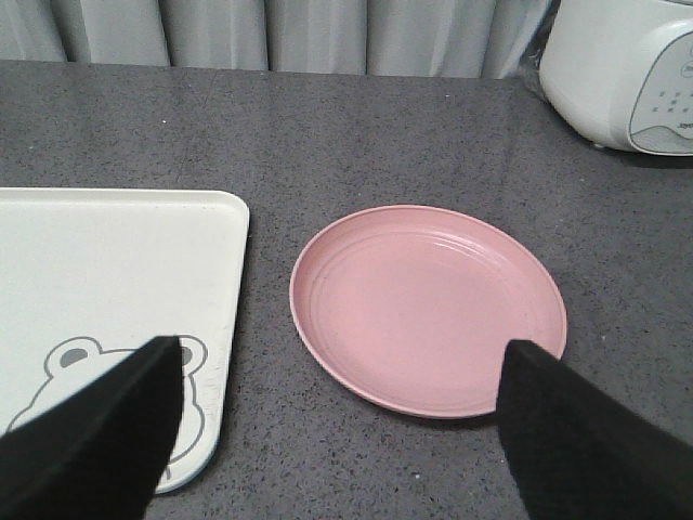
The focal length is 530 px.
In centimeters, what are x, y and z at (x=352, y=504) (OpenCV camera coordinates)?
(0.3, 14.8, 30.7)

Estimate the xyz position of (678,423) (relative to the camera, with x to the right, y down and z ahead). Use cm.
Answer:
(21.8, 11.8, 35.7)

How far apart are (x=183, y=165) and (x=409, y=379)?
0.323 meters

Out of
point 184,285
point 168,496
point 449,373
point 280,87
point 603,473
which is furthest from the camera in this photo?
point 280,87

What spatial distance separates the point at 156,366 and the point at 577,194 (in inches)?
20.44

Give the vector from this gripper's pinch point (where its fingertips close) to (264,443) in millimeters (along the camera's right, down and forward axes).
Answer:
(-50, 92, 209)

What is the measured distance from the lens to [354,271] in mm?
431

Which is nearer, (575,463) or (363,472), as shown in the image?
(575,463)

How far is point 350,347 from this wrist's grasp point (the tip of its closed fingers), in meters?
0.261

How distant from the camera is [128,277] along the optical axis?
16.51 inches

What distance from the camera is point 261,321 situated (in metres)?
0.398

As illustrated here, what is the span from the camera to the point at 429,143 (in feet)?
1.964

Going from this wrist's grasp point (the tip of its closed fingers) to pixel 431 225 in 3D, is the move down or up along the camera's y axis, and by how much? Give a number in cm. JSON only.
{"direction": "up", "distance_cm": 4.5}

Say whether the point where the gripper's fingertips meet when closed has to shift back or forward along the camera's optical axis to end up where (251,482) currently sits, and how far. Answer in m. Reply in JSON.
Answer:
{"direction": "forward", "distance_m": 0.192}

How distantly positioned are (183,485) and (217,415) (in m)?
0.041

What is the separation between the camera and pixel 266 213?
0.491 m

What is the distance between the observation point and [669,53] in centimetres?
48.7

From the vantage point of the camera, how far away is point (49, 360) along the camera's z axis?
0.362 meters

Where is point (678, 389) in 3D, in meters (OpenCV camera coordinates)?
(0.230, 0.101, 0.376)

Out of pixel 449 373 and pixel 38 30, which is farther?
pixel 38 30

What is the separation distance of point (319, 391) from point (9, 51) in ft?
2.092

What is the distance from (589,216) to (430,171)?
0.518 feet

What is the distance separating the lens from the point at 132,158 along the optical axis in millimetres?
545

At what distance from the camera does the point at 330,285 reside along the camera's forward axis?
0.417 m

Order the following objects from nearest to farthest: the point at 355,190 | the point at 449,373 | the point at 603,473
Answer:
1. the point at 603,473
2. the point at 449,373
3. the point at 355,190

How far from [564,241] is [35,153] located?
0.518m
